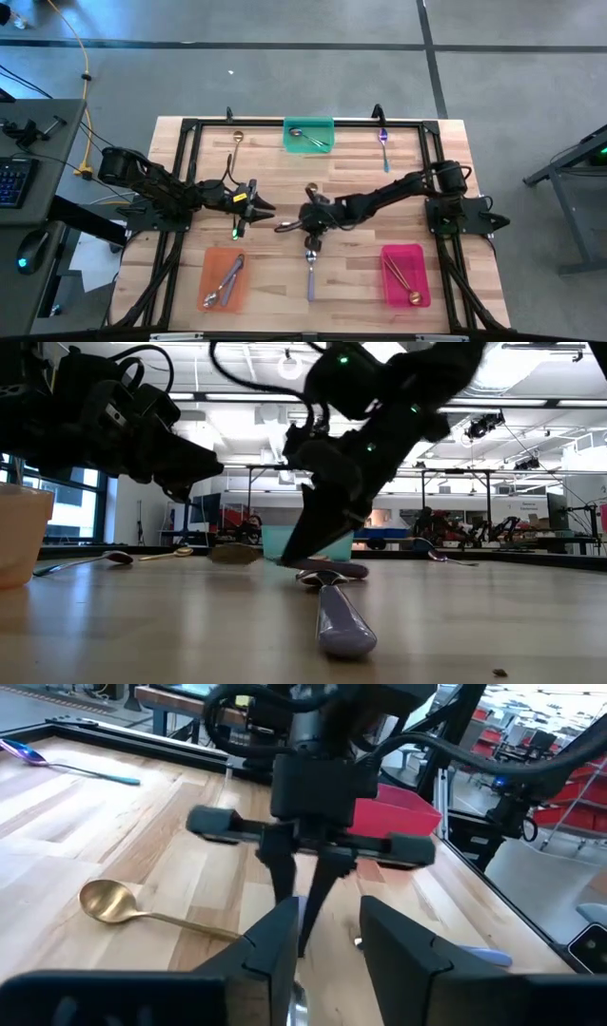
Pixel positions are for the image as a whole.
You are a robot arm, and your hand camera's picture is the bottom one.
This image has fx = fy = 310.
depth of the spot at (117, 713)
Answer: About 4.243 m
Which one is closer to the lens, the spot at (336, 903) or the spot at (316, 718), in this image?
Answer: The spot at (316, 718)
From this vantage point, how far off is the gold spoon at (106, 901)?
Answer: About 0.235 m
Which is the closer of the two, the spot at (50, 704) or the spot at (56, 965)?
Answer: The spot at (56, 965)
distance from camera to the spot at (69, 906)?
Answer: About 0.232 m
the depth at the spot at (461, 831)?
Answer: About 0.706 m
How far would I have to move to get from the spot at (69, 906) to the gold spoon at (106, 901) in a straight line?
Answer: About 0.027 m
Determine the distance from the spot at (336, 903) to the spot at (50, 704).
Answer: About 5.108 m
